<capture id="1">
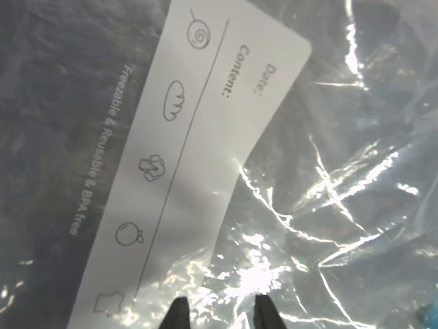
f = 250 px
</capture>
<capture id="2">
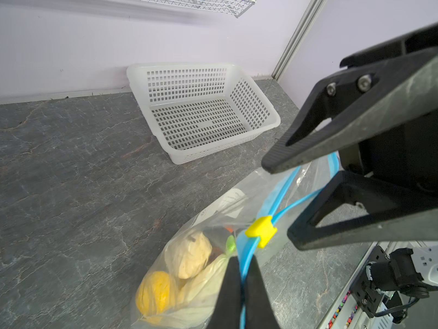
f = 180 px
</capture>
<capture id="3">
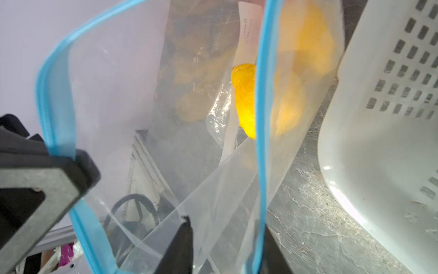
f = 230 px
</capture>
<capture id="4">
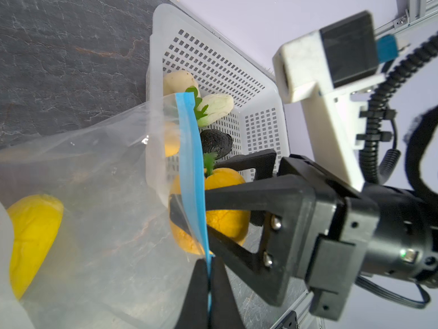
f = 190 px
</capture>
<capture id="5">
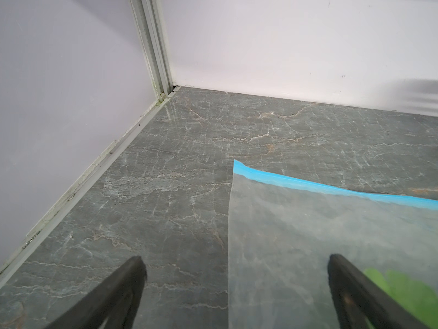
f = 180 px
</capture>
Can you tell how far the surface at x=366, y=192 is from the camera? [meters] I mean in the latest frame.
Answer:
The camera depth at the surface at x=366, y=192 is 0.220 m.
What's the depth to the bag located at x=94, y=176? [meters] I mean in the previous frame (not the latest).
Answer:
Seen from the camera, the bag located at x=94, y=176 lies at a depth of 0.246 m.
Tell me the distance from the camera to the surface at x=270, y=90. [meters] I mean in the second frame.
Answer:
The surface at x=270, y=90 lies at roughly 0.788 m from the camera.
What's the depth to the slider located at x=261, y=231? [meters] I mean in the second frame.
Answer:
The camera is separated from the slider located at x=261, y=231 by 0.090 m.
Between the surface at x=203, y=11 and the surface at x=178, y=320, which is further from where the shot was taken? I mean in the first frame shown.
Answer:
When the surface at x=178, y=320 and the surface at x=203, y=11 are compared by camera distance, the farther is the surface at x=203, y=11.
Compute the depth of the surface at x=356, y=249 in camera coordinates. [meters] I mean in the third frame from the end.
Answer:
The camera is separated from the surface at x=356, y=249 by 0.235 m.
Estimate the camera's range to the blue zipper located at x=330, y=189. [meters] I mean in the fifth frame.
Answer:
Seen from the camera, the blue zipper located at x=330, y=189 lies at a depth of 0.225 m.
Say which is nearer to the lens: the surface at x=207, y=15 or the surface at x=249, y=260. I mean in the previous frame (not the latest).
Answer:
Of the surface at x=207, y=15 and the surface at x=249, y=260, the shallower in depth is the surface at x=249, y=260.
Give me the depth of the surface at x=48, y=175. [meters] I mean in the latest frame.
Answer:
The estimated depth of the surface at x=48, y=175 from the camera is 0.271 m.
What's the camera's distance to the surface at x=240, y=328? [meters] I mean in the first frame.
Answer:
From the lens, the surface at x=240, y=328 is about 0.139 m away.
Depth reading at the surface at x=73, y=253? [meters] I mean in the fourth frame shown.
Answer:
In camera coordinates, the surface at x=73, y=253 has a depth of 0.218 m.
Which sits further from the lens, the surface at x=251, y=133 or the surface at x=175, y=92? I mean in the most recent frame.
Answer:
Comparing the surface at x=175, y=92 with the surface at x=251, y=133, the object at greater depth is the surface at x=175, y=92.
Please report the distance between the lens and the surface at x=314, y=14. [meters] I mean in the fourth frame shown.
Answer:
The surface at x=314, y=14 has a depth from the camera of 0.543 m.
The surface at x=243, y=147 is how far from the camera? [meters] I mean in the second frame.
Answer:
Measured from the camera, the surface at x=243, y=147 is 0.571 m away.
